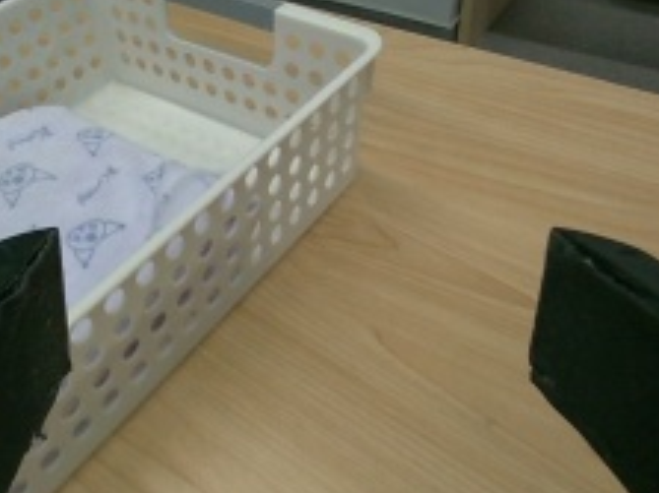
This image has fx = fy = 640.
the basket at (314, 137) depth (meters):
0.276
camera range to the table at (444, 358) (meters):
0.276
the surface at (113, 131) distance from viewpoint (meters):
0.383
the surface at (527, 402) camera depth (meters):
0.263
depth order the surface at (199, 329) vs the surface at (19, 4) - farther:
surface at (19, 4)
